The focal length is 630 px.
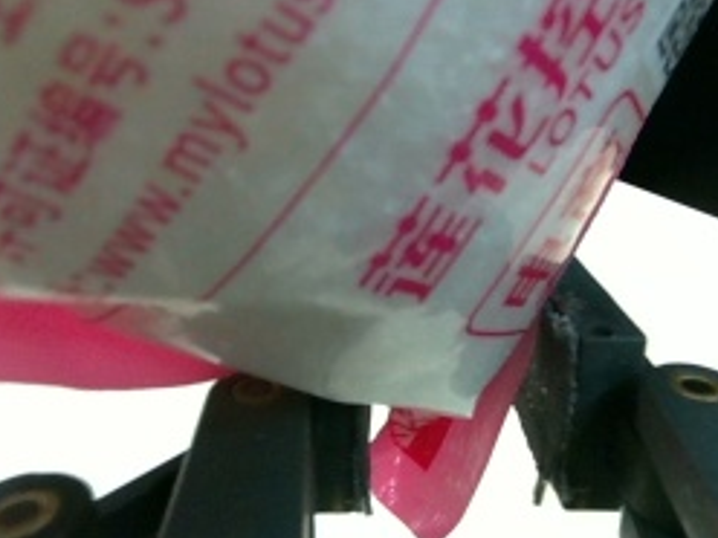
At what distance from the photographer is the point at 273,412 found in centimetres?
6.8

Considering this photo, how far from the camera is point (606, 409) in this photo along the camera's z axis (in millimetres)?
75

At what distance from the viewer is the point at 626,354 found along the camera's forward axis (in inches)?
2.87

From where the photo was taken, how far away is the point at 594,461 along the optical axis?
0.078 meters
